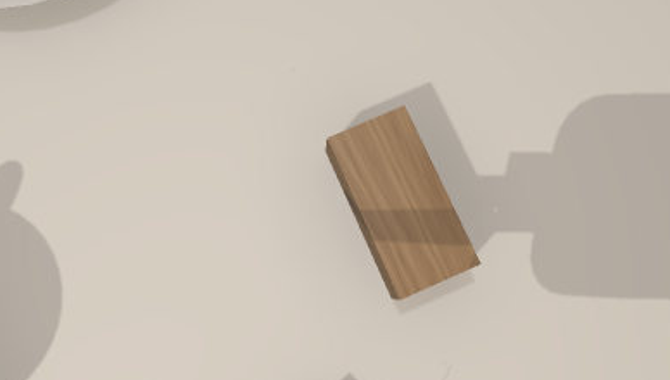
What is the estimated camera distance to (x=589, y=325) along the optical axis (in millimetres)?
269

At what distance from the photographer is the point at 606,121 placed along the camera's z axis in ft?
0.92

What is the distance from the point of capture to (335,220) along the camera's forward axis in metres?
0.27

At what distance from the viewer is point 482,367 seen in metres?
0.27

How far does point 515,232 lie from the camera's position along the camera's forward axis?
27.3 cm

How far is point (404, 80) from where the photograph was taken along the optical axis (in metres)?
0.28

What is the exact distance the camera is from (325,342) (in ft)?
0.87

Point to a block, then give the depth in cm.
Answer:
[399,204], 24.7 cm

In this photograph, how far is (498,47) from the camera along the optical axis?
28.4cm
